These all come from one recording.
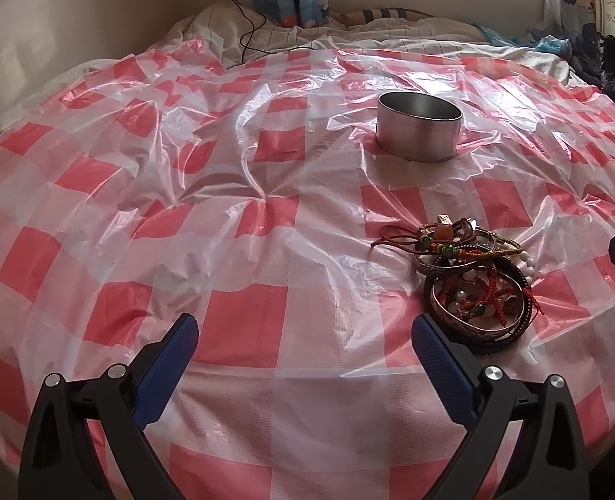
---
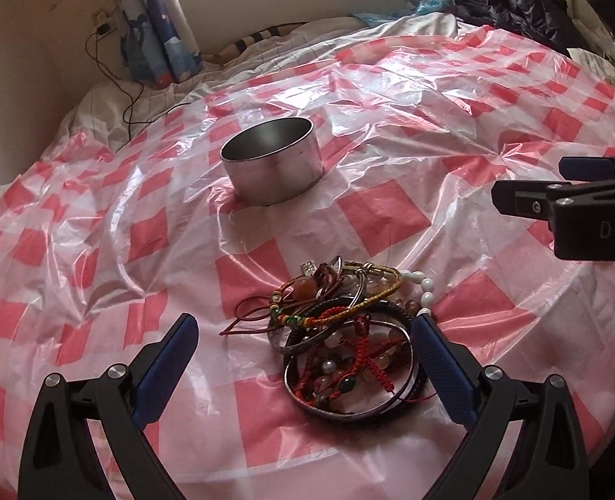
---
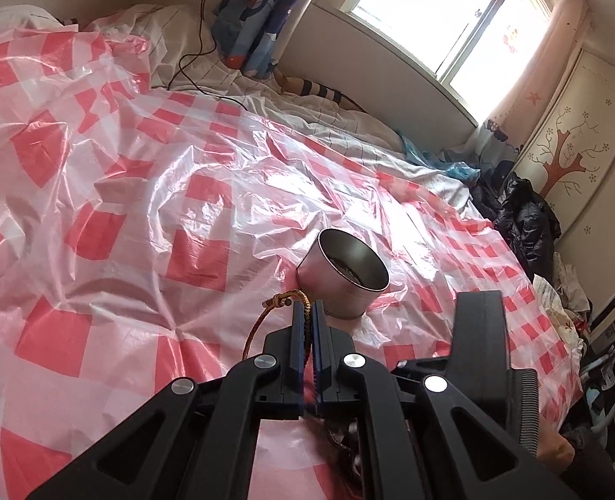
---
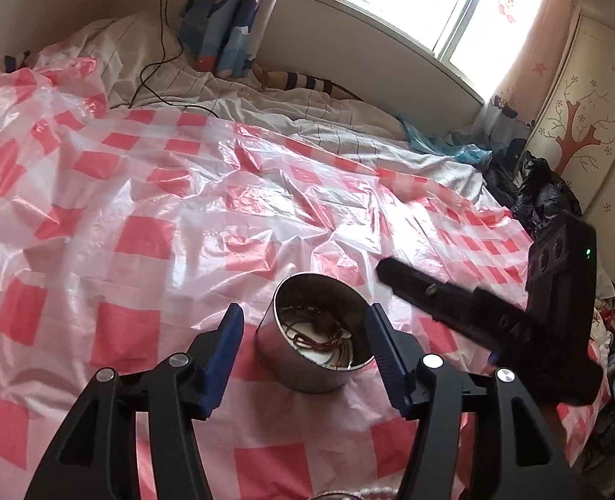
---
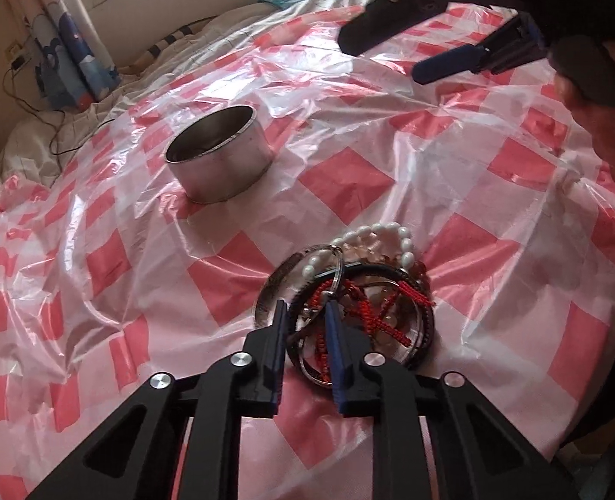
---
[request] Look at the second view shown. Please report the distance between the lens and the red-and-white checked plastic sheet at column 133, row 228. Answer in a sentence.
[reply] Looking through the camera, the red-and-white checked plastic sheet at column 133, row 228 is about 268mm away.
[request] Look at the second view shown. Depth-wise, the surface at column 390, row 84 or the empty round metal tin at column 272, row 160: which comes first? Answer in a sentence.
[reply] Between the surface at column 390, row 84 and the empty round metal tin at column 272, row 160, the one closer to the camera is the empty round metal tin at column 272, row 160.
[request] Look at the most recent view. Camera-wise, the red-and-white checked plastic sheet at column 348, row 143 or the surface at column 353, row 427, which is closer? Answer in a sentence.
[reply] Of the red-and-white checked plastic sheet at column 348, row 143 and the surface at column 353, row 427, the lower depth value goes to the surface at column 353, row 427.
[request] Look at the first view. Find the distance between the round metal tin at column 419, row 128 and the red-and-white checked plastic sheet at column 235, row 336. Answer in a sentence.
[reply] The distance from the round metal tin at column 419, row 128 to the red-and-white checked plastic sheet at column 235, row 336 is 241mm.
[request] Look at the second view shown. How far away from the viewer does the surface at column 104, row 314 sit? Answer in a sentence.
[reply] The camera sees the surface at column 104, row 314 at a depth of 207mm.
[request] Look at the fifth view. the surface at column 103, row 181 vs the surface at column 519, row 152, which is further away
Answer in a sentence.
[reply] Of the surface at column 103, row 181 and the surface at column 519, row 152, the one farther from the camera is the surface at column 103, row 181.
